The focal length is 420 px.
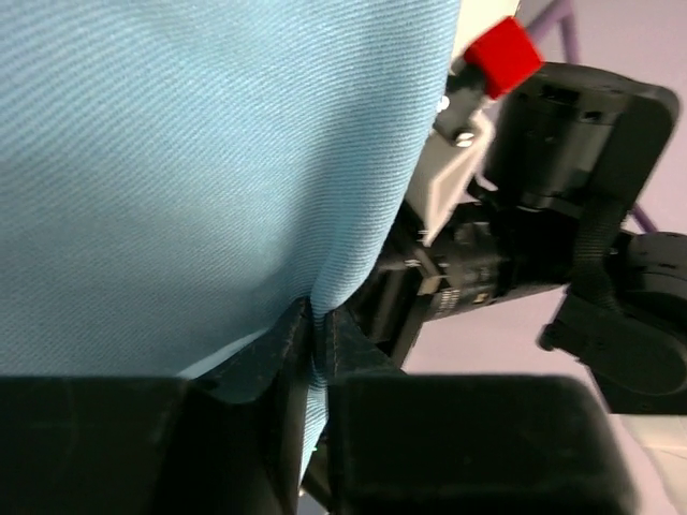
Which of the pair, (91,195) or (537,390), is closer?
(537,390)

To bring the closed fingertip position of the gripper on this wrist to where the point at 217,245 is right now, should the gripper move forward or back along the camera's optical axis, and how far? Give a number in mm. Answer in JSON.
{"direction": "back", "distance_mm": 24}

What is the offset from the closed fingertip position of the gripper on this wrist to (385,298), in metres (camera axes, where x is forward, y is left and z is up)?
(0.009, -0.024, 0.003)

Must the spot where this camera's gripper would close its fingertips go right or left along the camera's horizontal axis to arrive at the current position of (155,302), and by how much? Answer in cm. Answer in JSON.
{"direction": "left", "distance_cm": 4.8}

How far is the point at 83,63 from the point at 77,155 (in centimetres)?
1.9

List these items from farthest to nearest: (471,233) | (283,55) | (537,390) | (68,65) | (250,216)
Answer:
(471,233) > (250,216) > (283,55) > (68,65) > (537,390)

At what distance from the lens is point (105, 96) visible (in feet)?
0.30

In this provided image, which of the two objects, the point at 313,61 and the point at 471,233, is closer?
the point at 313,61

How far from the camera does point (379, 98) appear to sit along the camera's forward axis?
0.374 feet

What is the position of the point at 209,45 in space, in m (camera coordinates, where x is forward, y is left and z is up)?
(0.098, 0.029, 0.051)

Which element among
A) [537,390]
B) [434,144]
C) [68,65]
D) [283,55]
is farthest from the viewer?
[434,144]

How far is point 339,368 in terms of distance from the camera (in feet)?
0.28

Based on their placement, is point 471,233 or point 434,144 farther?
point 471,233

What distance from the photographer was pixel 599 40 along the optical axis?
397mm

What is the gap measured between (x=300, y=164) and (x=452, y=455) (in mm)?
107

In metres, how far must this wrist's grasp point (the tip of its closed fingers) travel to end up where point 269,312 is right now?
0.02

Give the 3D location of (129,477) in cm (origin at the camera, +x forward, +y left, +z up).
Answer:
(3.2, 1.6, -1.7)

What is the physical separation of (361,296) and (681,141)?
1.365 feet

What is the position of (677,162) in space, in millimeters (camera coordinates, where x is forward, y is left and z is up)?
(402, -330, 96)

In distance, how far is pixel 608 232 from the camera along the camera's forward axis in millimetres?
181

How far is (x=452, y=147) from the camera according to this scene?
0.14 m

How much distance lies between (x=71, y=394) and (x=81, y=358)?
0.339 ft

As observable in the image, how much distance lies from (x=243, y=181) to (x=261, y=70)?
0.03 meters

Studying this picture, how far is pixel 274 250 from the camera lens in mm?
138

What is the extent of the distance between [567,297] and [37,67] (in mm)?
205

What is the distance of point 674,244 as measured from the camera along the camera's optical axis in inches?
7.96

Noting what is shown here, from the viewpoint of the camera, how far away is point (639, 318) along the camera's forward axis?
6.98 inches
